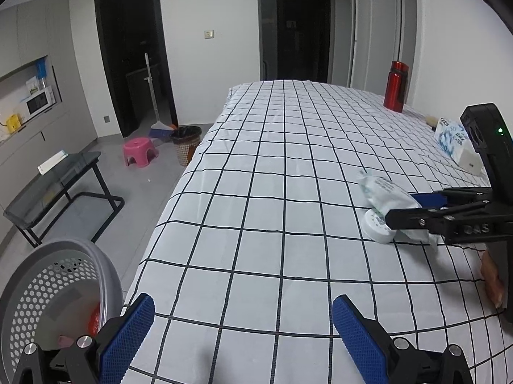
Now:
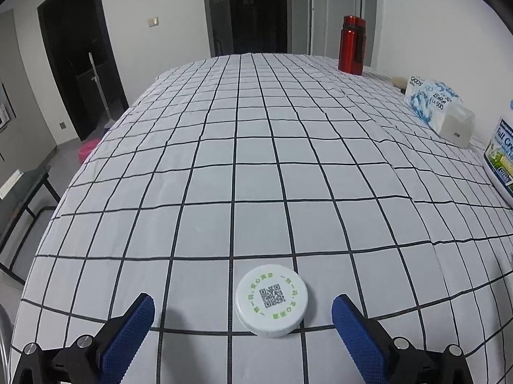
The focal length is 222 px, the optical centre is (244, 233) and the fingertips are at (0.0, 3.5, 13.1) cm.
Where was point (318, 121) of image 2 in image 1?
[380, 146]
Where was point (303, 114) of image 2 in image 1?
[369, 140]
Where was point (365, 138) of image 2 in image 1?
[409, 160]
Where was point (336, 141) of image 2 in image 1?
[392, 160]
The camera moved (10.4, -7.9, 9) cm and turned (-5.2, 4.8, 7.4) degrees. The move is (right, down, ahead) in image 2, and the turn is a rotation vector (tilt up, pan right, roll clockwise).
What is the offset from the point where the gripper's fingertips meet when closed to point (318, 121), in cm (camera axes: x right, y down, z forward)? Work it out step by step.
Match in image 1: (380, 146)
Lens distortion: too large to triangulate
Estimated depth: about 23.9 cm
Right of the camera: about 9.3 cm
Down from the camera: about -13.9 cm
Offset = (right, down, depth) - fingertips = (9.3, -13.9, 23.9) - (0.0, 3.5, 13.1) = (9.3, -17.4, 10.8) cm
Would closing now pinch that exact spot? no
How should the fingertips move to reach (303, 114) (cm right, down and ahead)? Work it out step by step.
Match in image 1: (369, 140)
Lens distortion: too large to triangulate
Estimated depth: about 25.2 cm
Right of the camera: about 7.7 cm
Down from the camera: about -15.5 cm
Offset = (right, down, depth) - fingertips = (7.7, -15.5, 25.2) - (0.0, 3.5, 13.1) = (7.7, -19.0, 12.1) cm
Would closing now pinch that exact spot? no
